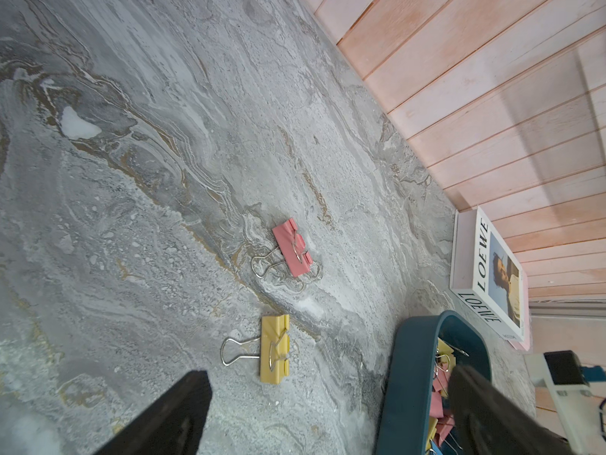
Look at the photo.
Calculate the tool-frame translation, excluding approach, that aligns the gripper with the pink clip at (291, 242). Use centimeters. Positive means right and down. (-3.6, 2.9)
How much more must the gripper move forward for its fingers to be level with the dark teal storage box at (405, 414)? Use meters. 0.097
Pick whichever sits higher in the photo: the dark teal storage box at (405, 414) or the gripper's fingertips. the gripper's fingertips
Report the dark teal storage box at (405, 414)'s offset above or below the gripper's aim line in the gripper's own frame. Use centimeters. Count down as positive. 19.4
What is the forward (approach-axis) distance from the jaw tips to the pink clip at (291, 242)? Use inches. 5.9
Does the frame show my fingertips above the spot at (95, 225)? no
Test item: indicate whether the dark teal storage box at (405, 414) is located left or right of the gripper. right
